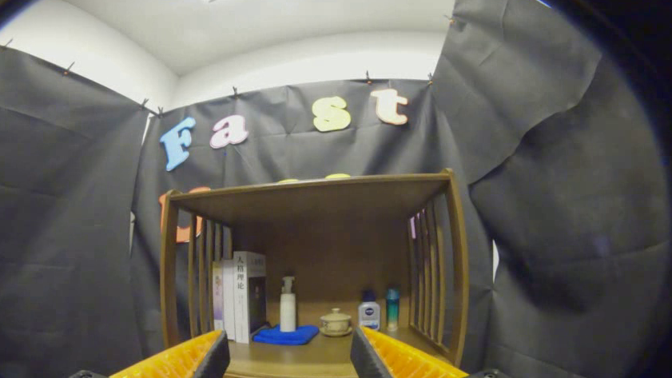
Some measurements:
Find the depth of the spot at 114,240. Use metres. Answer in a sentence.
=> The spot at 114,240 has a depth from the camera of 0.913 m.
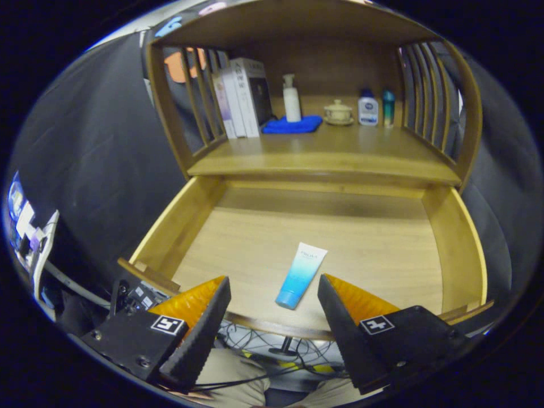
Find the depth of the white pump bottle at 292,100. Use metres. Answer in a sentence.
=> The white pump bottle at 292,100 has a depth from the camera of 0.445 m.
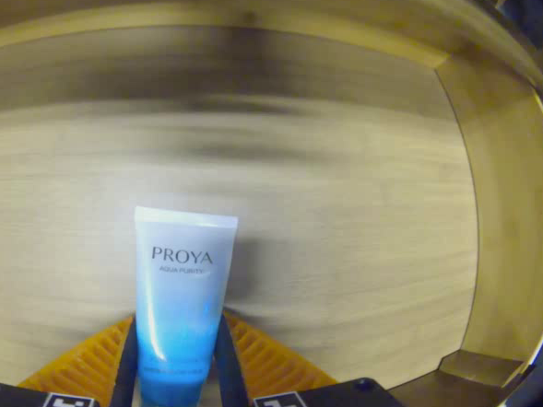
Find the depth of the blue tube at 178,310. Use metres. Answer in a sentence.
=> The blue tube at 178,310 has a depth from the camera of 0.109 m.
